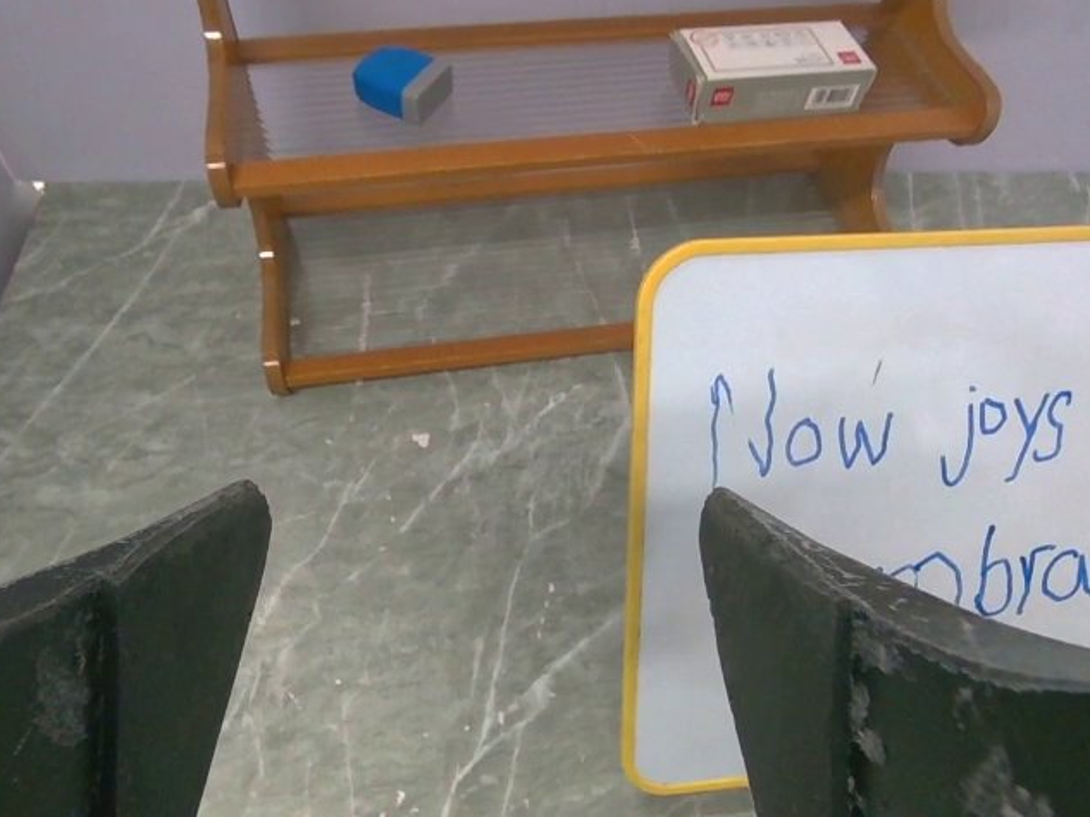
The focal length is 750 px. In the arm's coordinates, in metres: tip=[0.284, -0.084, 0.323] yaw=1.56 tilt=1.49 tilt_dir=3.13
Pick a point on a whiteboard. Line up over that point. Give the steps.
Whiteboard: pixel (887, 300)
Spot straight below the gripper: (470, 764)
Offset right in the picture ~ 0.159 m
Offset up in the picture ~ 0.135 m
Picture right, in the arm's axes = (cos(yaw), sin(yaw)) = (cos(1.56), sin(1.56)) = (0.011, 1.000)
Picture up, in the arm's axes = (-sin(yaw), cos(yaw)) = (-1.000, 0.011)
Move = offset right * picture right + offset up * picture up = 0.159 * (0.011, 1.000) + 0.135 * (-1.000, 0.011) = (-0.133, 0.160) m
Target = tip + move = (0.284, -0.084) + (-0.133, 0.160) = (0.151, 0.076) m
Length of the move = sqrt((-0.133)**2 + 0.160**2) = 0.208 m
Lined up before moving (within 0.02 m)? 0.208 >= 0.02, so no
